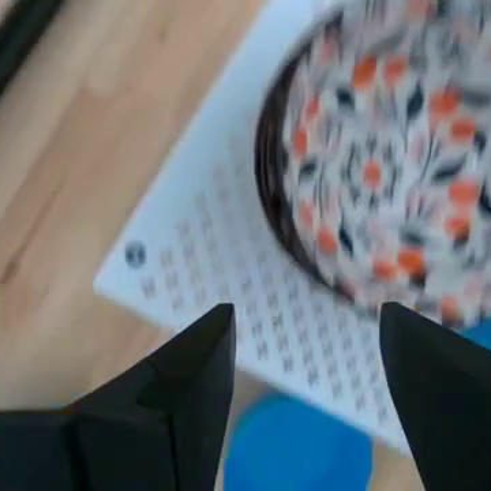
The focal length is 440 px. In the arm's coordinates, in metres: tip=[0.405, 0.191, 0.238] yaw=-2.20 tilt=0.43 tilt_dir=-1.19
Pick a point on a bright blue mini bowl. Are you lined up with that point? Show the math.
Bright blue mini bowl: at (296, 452)
Spot straight below the gripper: (238, 291)
Error right in the image: about 0.072 m
Error up in the image: about -0.149 m
Image right, in the arm's axes = (cos(yaw), sin(yaw)) = (cos(-2.20), sin(-2.20)) = (-0.589, -0.808)
Image up, in the arm's axes = (-sin(yaw), cos(yaw)) = (0.808, -0.589)
Move = error right * image right + error up * image up = 0.072 * (-0.589, -0.808) + (-0.149) * (0.808, -0.589) = (-0.163, 0.030) m
New position = tip + move = (0.405, 0.191) + (-0.163, 0.030) = (0.242, 0.221) m
Distance to move = sqrt((-0.163)^2 + 0.030^2) = 0.166 m
Lined up (within 0.02 m)? 0.166 >= 0.02, so no
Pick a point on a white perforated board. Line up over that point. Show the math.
White perforated board: at (195, 258)
Spot straight below the gripper: (238, 291)
Error right in the image: about -0.021 m
Error up in the image: about 0.017 m
Image right, in the arm's axes = (cos(yaw), sin(yaw)) = (cos(-2.20), sin(-2.20)) = (-0.589, -0.808)
Image up, in the arm's axes = (-sin(yaw), cos(yaw)) = (0.808, -0.589)
Move = error right * image right + error up * image up = -0.021 * (-0.589, -0.808) + 0.017 * (0.808, -0.589) = (0.026, 0.007) m
New position = tip + move = (0.405, 0.191) + (0.026, 0.007) = (0.431, 0.198) m
Distance to move = sqrt(0.026^2 + 0.007^2) = 0.027 m
Lined up before the move (within 0.02 m)? 0.027 >= 0.02, so no
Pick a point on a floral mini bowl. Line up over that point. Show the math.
Floral mini bowl: at (413, 143)
Spot straight below the gripper: (238, 291)
Error right in the image: about 0.063 m
Error up in the image: about 0.063 m
Image right, in the arm's axes = (cos(yaw), sin(yaw)) = (cos(-2.20), sin(-2.20)) = (-0.589, -0.808)
Image up, in the arm's axes = (-sin(yaw), cos(yaw)) = (0.808, -0.589)
Move = error right * image right + error up * image up = 0.063 * (-0.589, -0.808) + 0.063 * (0.808, -0.589) = (0.014, -0.088) m
New position = tip + move = (0.405, 0.191) + (0.014, -0.088) = (0.419, 0.103) m
Distance to move = sqrt(0.014^2 + (-0.088)^2) = 0.089 m
Lined up before the move (within 0.02 m)? 0.089 >= 0.02, so no
